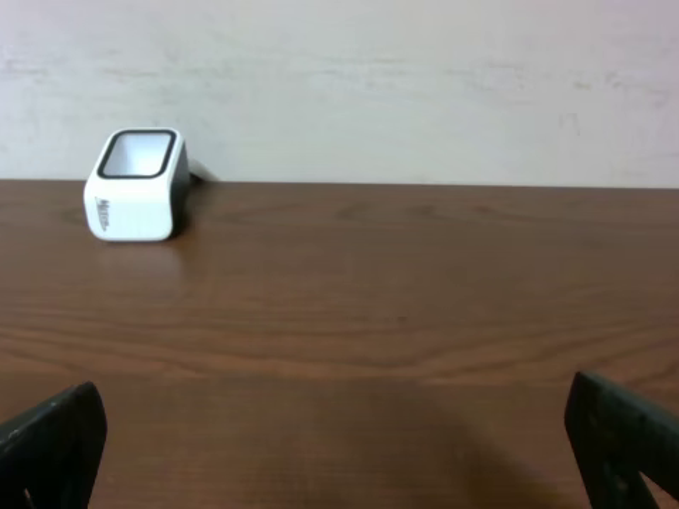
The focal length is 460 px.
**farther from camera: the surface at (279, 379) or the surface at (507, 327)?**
the surface at (507, 327)

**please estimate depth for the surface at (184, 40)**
roughly 51.9 cm

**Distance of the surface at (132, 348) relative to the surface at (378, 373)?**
roughly 18.5 cm

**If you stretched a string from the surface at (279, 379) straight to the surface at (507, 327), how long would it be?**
roughly 18.5 cm

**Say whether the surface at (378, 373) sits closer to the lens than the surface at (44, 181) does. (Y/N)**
Y

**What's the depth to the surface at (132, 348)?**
roughly 34.2 cm

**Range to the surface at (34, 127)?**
roughly 57.6 cm

